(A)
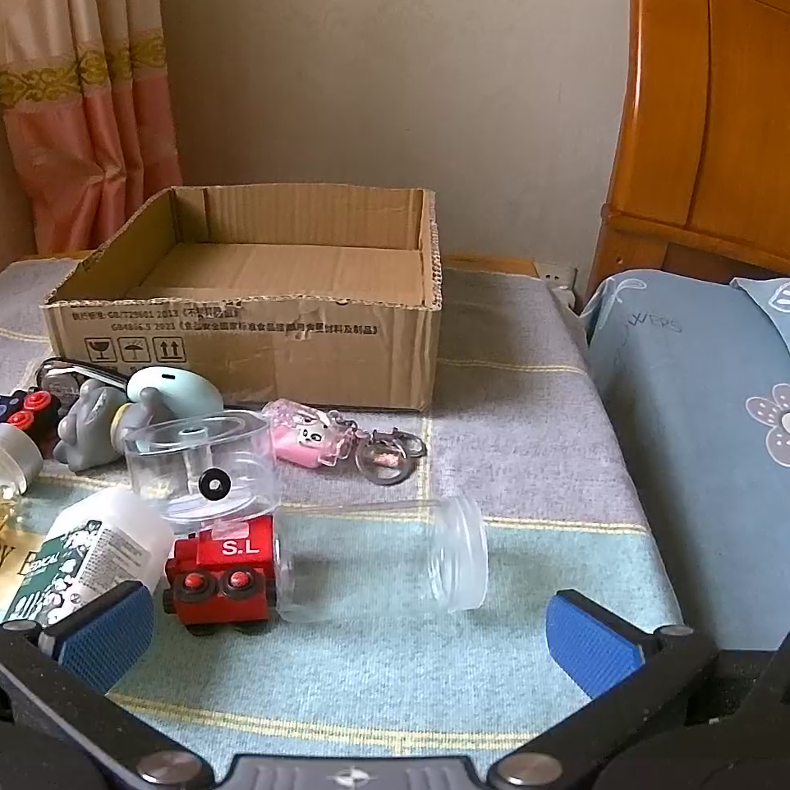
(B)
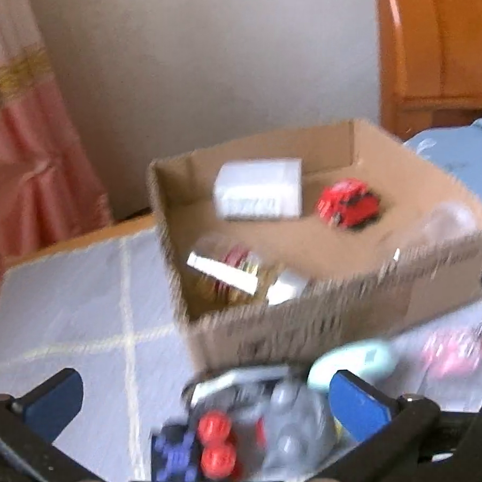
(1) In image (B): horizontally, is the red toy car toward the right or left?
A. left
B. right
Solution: B. right
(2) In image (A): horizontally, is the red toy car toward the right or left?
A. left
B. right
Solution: A. left
